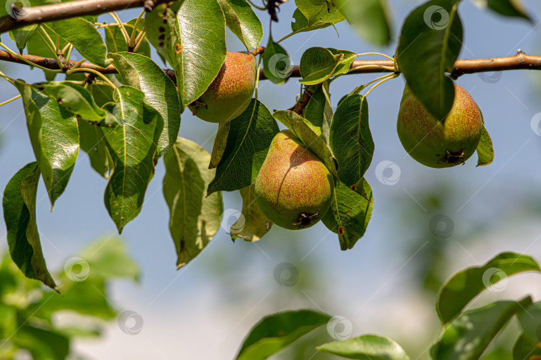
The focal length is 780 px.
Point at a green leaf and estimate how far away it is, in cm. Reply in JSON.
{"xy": [130, 154], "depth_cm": 43.6}
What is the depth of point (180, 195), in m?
0.576
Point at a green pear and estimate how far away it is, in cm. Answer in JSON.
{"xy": [292, 183], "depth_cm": 46.3}
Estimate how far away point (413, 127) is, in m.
0.482
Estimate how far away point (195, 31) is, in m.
0.444
